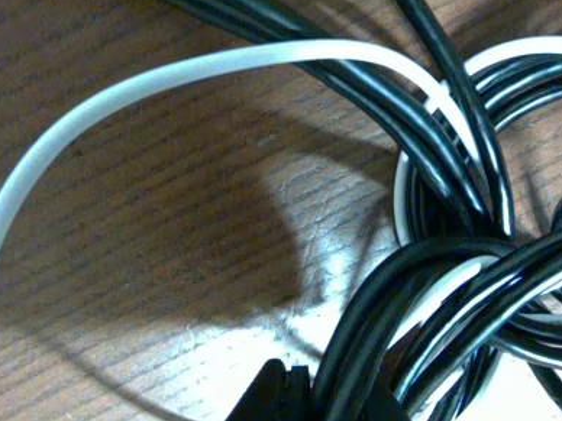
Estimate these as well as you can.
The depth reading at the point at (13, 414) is 0.112m.
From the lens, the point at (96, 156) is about 0.099m away.
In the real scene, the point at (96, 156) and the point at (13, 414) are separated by 0.064m, point to point.
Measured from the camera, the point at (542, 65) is 0.095m away.
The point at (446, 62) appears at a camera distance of 0.092m.
